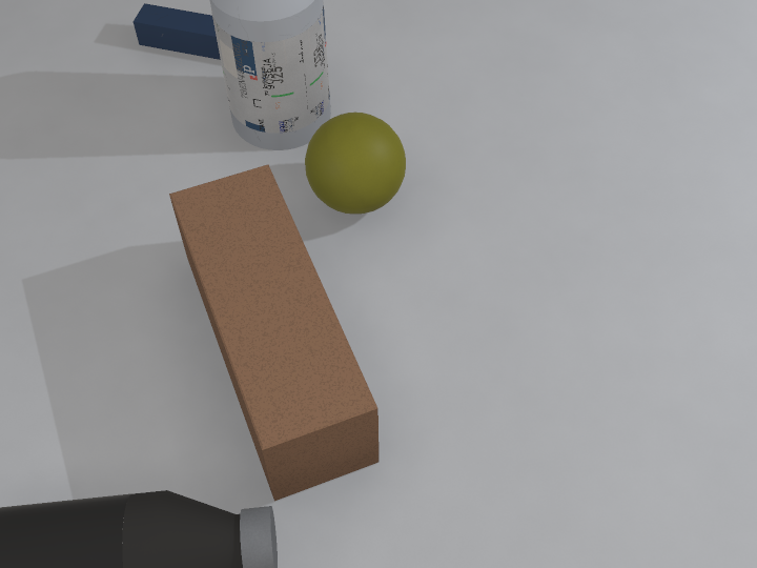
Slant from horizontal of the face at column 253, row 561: 51°
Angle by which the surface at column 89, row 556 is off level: 17°
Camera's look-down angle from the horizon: 55°
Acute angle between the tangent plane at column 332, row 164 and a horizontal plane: 49°
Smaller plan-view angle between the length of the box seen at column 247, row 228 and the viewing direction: 21°
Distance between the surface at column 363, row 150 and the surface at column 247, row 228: 8.0cm
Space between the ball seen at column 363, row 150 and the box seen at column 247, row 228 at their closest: 2.3cm
